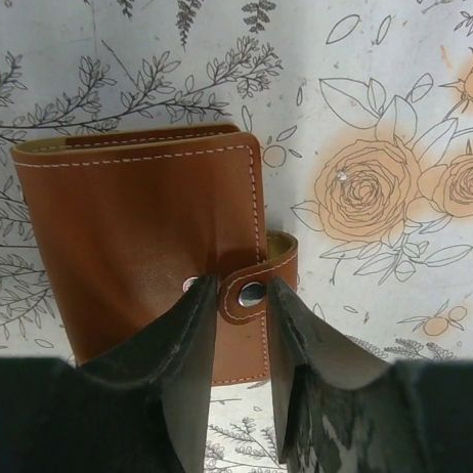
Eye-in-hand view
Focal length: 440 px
1. which way does the metal snap stud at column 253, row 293 need to move to get to the brown leather card holder at column 144, row 199? left or right?
a) right
b) left
b
2. Hey, in this wrist-cam shot, is the brown leather card holder at column 144, row 199 down or up from the metal snap stud?
a) down
b) up
b
